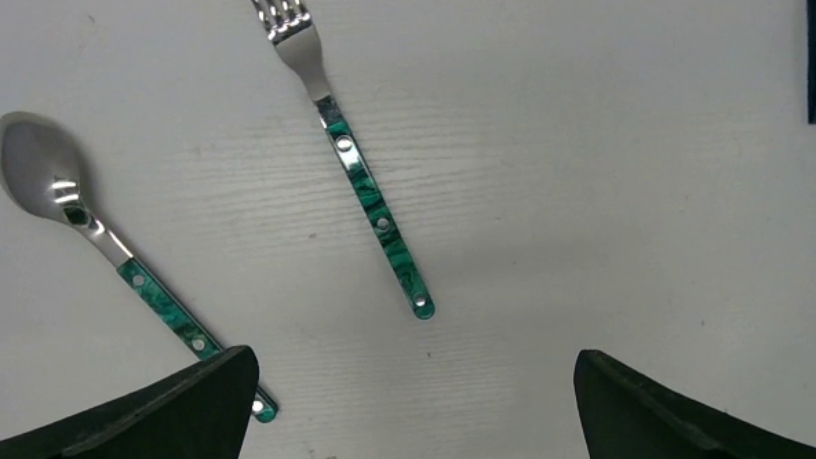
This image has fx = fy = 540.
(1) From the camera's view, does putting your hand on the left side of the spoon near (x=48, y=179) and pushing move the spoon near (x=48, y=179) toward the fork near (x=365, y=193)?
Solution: yes
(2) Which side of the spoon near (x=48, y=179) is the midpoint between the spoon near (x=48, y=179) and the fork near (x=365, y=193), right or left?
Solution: right
